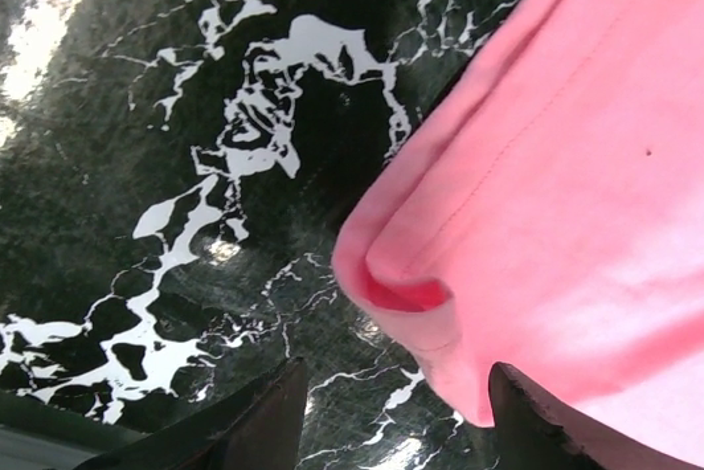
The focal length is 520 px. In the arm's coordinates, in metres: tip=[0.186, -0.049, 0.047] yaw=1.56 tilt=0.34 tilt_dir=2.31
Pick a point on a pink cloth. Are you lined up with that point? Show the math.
Pink cloth: at (601, 221)
Going straight down, the gripper lands at: (378, 316)
Error right in the image ≈ 0.084 m
Error up in the image ≈ 0.020 m
Image right, in the arm's axes = (cos(yaw), sin(yaw)) = (cos(1.56), sin(1.56)) = (0.011, 1.000)
Image up, in the arm's axes = (-sin(yaw), cos(yaw)) = (-1.000, 0.011)
Move = error right * image right + error up * image up = 0.084 * (0.011, 1.000) + 0.020 * (-1.000, 0.011) = (-0.019, 0.084) m
New position = tip + move = (0.186, -0.049) + (-0.019, 0.084) = (0.167, 0.035) m
Distance to move = sqrt((-0.019)^2 + 0.084^2) = 0.086 m
Lined up (within 0.02 m)? 0.086 >= 0.02, so no
